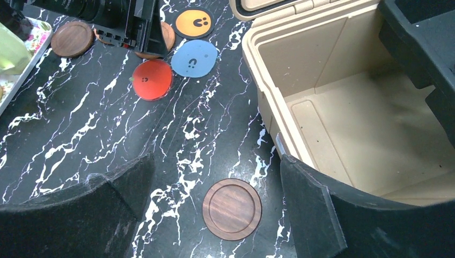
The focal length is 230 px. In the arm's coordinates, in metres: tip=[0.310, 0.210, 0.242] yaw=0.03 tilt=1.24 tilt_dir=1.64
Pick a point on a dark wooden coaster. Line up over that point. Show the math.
Dark wooden coaster: at (232, 208)
Where the gripper would land: (238, 194)
Error right in the picture ≈ -0.011 m
Error up in the picture ≈ -0.022 m
Picture right, in the arm's axes = (cos(yaw), sin(yaw)) = (cos(0.03), sin(0.03)) = (1.000, 0.030)
Picture up, in the arm's axes = (-sin(yaw), cos(yaw)) = (-0.030, 1.000)
Move = error right * picture right + error up * picture up = -0.011 * (1.000, 0.030) + (-0.022) * (-0.030, 1.000) = (-0.010, -0.022) m
Target = tip + move = (0.310, 0.210) + (-0.010, -0.022) = (0.300, 0.188) m
Length of the move = sqrt((-0.010)^2 + (-0.022)^2) = 0.024 m
Lined up before moving (within 0.02 m)? 0.024 >= 0.02, so no
